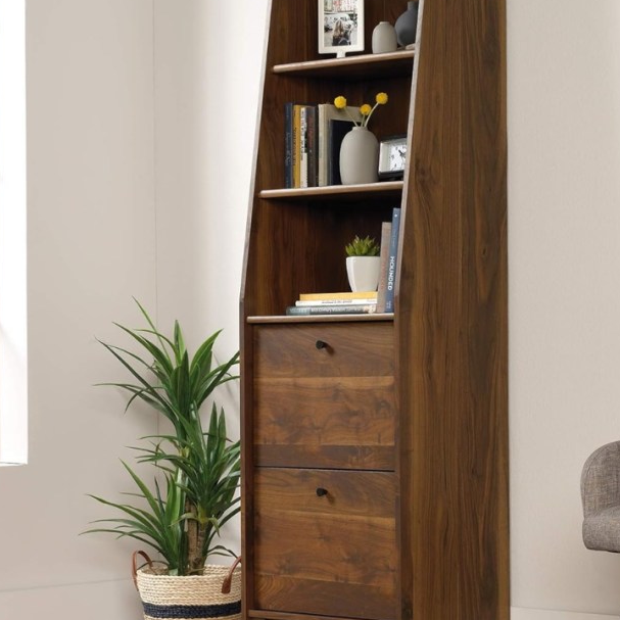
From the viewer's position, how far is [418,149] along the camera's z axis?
13.1ft

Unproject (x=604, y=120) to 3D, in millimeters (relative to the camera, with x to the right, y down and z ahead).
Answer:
(772, -498, 4164)

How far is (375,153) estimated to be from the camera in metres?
4.32

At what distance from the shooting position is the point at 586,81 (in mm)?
4199

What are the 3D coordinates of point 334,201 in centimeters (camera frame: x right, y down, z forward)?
(7, -31, 450)

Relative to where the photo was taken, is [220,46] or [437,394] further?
[220,46]

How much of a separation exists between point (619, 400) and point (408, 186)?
791 millimetres

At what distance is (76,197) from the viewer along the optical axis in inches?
197

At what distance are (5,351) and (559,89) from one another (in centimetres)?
187

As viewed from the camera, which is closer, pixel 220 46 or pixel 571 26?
pixel 571 26

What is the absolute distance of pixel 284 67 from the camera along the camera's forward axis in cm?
435

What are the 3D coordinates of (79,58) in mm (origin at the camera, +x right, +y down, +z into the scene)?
(-728, -792, 5035)

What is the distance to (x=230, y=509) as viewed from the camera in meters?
5.01

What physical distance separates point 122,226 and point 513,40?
1476 mm

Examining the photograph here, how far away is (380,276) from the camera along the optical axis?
4.07m

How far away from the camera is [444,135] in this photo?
4090 millimetres

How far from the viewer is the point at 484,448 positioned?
4.19 metres

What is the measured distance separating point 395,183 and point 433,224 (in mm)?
142

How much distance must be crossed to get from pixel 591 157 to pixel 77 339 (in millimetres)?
1730

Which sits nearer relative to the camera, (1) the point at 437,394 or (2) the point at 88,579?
(1) the point at 437,394

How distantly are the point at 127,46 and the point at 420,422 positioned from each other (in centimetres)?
185
